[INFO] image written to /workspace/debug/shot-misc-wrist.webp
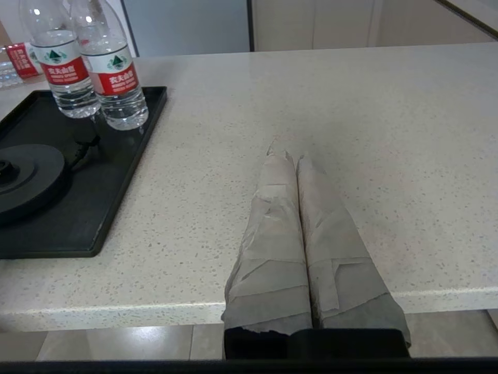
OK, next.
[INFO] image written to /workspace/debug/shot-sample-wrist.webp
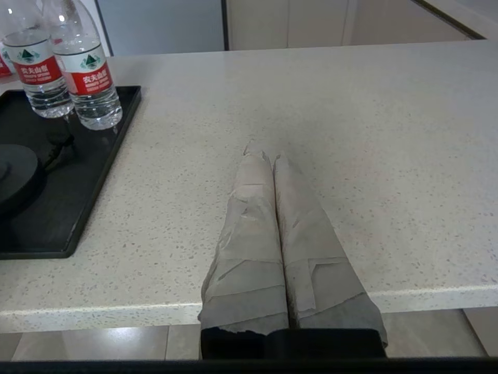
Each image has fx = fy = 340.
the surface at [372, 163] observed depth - 41.0 centimetres
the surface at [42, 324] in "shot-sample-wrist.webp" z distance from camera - 30.1 centimetres
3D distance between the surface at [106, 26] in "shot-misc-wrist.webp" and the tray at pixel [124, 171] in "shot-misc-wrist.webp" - 18.4 centimetres
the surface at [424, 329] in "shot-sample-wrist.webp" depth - 107.8 centimetres
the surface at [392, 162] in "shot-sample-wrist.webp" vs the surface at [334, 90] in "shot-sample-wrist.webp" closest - the surface at [392, 162] in "shot-sample-wrist.webp"
